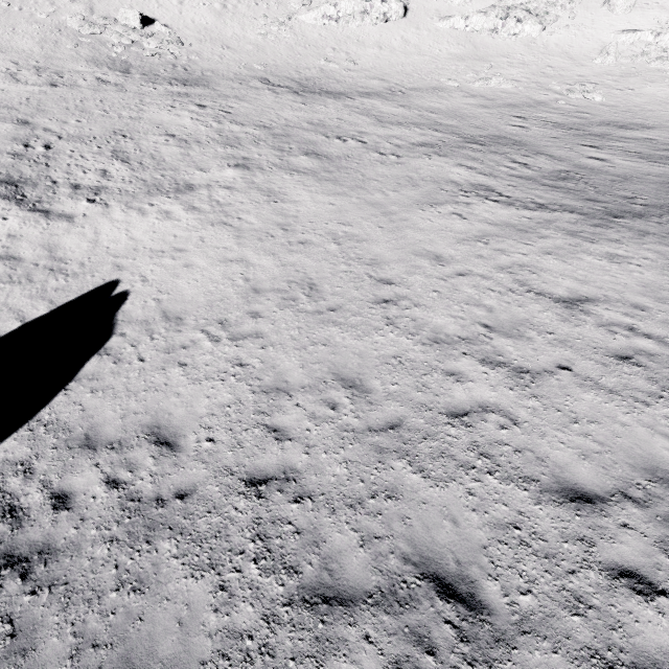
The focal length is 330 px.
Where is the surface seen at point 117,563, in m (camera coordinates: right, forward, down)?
(-3.51, 5.41, 3.71)

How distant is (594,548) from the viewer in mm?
4938

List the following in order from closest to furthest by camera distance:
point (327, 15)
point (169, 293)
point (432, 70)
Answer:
point (169, 293) → point (432, 70) → point (327, 15)

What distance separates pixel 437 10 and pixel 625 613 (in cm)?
5638

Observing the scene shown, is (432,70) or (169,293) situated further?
(432,70)

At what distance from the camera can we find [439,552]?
5.11m

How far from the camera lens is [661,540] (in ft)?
16.1

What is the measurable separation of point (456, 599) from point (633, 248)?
39.3 ft

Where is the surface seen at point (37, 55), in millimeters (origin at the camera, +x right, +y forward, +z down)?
(-25074, 28203, -23488)

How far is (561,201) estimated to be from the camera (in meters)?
13.8

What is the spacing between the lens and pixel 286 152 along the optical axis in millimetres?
18578

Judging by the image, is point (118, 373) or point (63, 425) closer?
point (63, 425)

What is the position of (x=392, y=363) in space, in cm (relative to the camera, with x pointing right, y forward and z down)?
(142, 819, 70)

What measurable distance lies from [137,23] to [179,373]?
4270 cm

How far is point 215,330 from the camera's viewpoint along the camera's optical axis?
950 centimetres

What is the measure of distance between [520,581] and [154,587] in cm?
541

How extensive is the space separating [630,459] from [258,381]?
7.44m

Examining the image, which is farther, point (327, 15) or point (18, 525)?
point (327, 15)

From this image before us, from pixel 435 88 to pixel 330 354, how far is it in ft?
112

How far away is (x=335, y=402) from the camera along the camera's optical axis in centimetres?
748

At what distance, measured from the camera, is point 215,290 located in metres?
11.0

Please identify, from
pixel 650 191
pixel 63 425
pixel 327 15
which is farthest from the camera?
pixel 327 15

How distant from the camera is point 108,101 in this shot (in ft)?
74.1
